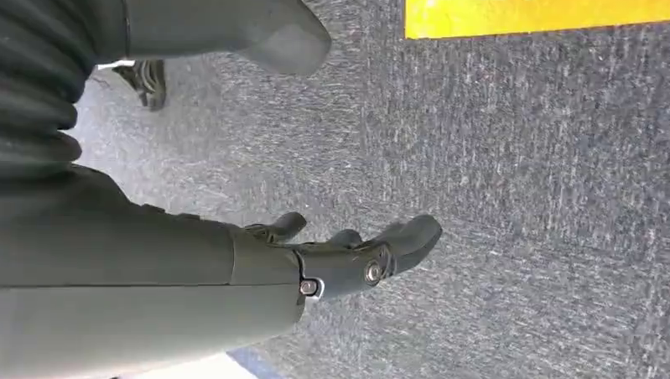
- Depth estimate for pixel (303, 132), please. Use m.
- roughly 1.069m
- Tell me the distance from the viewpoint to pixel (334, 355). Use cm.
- roughly 137.5cm
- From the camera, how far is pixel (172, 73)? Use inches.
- roughly 53.6in
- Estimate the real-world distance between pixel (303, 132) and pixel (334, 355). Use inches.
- roughly 34.0in
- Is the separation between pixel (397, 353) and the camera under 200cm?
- yes
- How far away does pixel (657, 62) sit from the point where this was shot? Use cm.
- roughly 58.0cm
